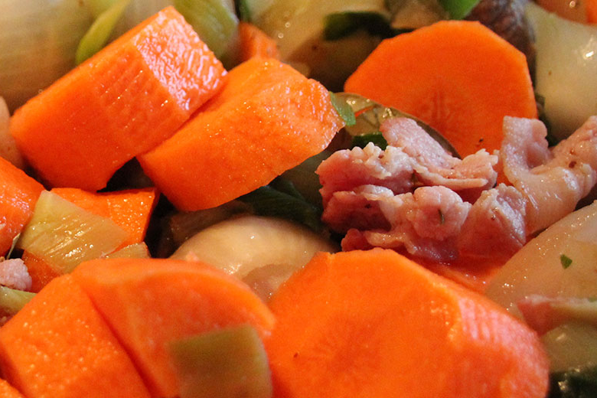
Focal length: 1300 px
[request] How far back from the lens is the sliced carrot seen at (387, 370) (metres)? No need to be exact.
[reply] Approximately 0.19 metres.
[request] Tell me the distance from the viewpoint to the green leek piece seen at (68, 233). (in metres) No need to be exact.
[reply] Approximately 0.23 metres.
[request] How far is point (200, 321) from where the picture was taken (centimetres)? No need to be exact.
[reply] Approximately 19 centimetres.
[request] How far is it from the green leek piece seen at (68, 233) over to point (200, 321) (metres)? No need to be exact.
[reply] Approximately 0.04 metres.
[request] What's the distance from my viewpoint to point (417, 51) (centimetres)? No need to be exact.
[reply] Approximately 25 centimetres.
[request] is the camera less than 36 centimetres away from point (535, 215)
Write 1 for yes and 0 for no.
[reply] 1
